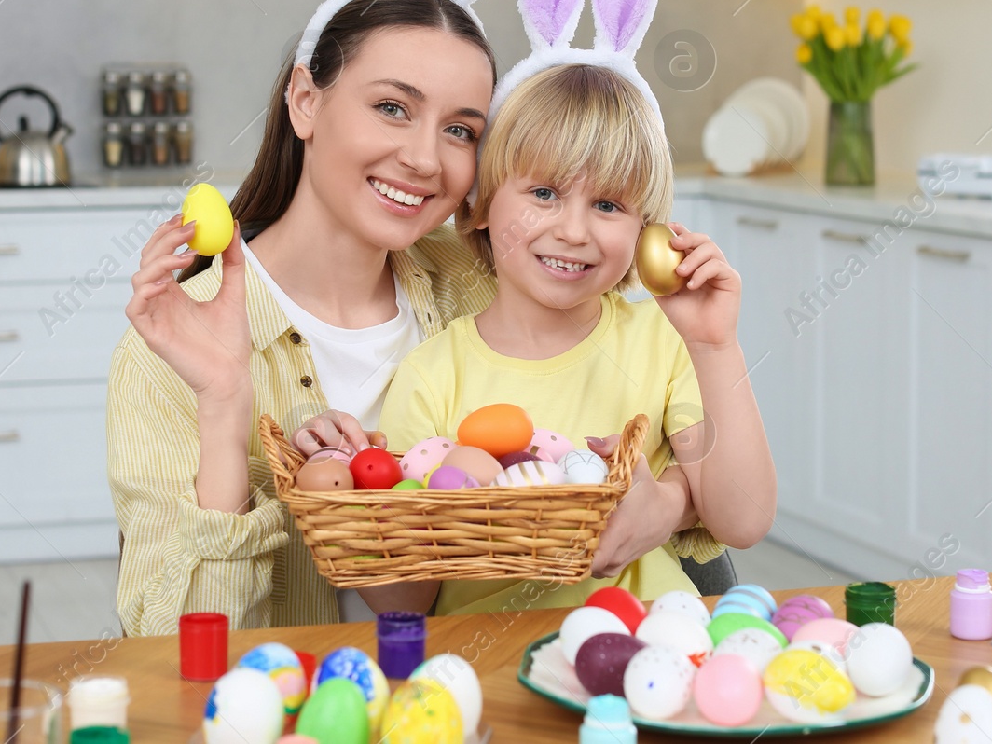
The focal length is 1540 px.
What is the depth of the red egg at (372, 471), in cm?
127.6
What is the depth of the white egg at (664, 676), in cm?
98.4
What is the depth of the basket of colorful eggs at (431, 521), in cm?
117.2
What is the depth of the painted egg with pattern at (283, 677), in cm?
101.7
